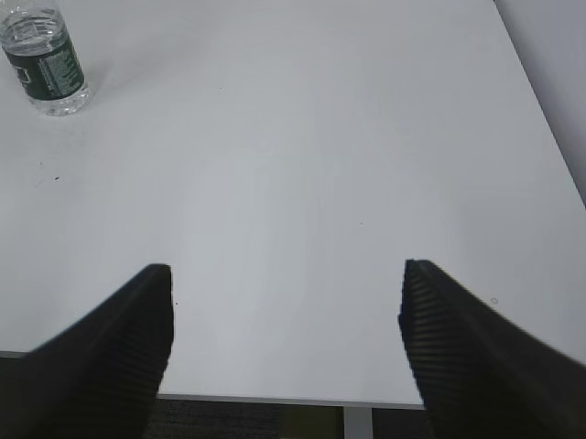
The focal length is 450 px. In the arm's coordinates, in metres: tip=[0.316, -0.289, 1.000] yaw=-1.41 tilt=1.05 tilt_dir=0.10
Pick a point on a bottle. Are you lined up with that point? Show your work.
Bottle: at (46, 59)
Where the gripper would land if lowered vertically: (253, 438)
Offset right in the image: about -0.202 m
Offset up in the image: about 0.304 m
Image right, in the arm's axes = (cos(yaw), sin(yaw)) = (cos(-1.41), sin(-1.41)) = (0.160, -0.987)
Image up, in the arm's axes = (-sin(yaw), cos(yaw)) = (0.987, 0.160)
Move = offset right * image right + offset up * image up = -0.202 * (0.160, -0.987) + 0.304 * (0.987, 0.160) = (0.268, 0.248) m
New position = tip + move = (0.316, -0.289) + (0.268, 0.248) = (0.584, -0.041) m
Length of the move = sqrt(0.268^2 + 0.248^2) = 0.365 m
Lined up (within 0.02 m)? 0.365 >= 0.02, so no
